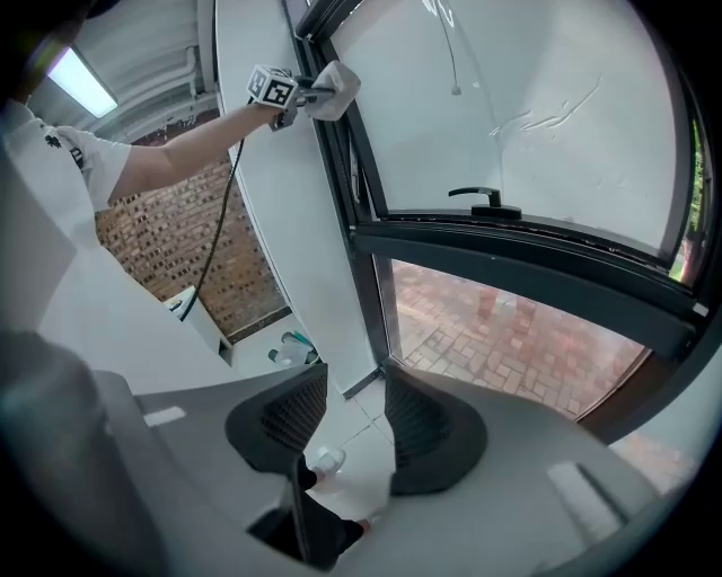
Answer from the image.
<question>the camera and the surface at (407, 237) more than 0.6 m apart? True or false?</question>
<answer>false</answer>
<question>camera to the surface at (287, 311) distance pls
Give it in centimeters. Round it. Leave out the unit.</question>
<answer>170</answer>
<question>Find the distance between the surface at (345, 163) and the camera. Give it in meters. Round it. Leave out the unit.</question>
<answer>0.43</answer>
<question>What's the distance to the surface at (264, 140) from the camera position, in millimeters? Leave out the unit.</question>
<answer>348</answer>
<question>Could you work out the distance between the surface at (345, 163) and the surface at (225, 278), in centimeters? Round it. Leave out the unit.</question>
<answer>148</answer>
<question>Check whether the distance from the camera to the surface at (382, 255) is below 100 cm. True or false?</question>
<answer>true</answer>
